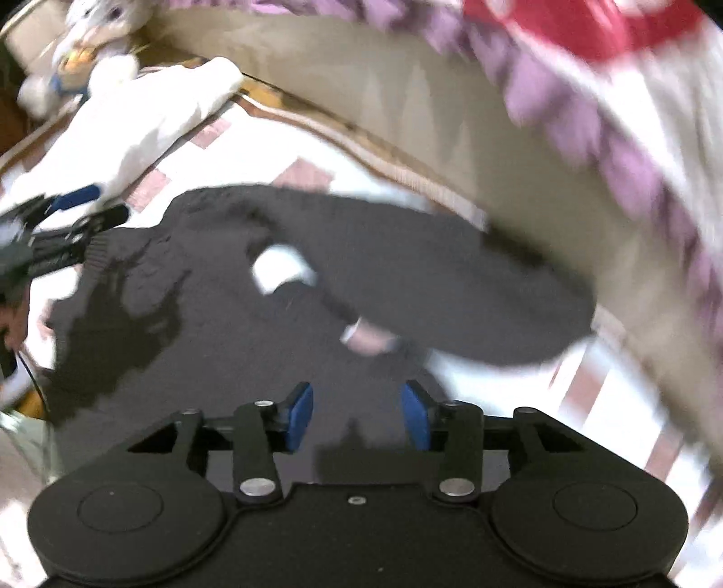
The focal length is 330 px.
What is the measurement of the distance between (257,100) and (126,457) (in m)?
0.55

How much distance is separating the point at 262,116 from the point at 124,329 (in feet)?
1.19

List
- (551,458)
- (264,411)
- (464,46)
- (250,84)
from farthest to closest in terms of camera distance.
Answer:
(250,84), (464,46), (264,411), (551,458)

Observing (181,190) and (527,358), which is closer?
(527,358)

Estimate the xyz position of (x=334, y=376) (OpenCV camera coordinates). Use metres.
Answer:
(-0.019, 0.067, 0.315)

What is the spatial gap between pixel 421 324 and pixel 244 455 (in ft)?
0.89

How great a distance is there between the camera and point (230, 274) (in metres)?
0.34

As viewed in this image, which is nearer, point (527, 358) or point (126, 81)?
point (527, 358)

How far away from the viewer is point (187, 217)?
1.180 feet

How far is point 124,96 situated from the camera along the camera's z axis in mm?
373

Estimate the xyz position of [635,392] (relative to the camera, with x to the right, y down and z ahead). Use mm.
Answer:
(356, 108, 299)

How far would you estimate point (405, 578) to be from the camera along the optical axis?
0.03m

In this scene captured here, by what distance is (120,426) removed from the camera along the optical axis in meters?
0.29

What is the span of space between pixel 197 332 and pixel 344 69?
1.142ft

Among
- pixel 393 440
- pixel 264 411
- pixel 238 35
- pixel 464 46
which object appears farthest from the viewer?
pixel 238 35

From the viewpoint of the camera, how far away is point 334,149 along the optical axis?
409mm

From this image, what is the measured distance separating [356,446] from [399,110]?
1.181 feet

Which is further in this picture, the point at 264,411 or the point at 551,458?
the point at 264,411

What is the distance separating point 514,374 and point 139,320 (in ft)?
1.38

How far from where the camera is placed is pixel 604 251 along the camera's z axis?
0.27m

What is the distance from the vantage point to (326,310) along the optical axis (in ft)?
1.12

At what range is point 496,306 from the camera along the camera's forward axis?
0.32 meters

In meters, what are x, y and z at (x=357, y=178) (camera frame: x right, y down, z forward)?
(0.004, -0.160, 0.394)
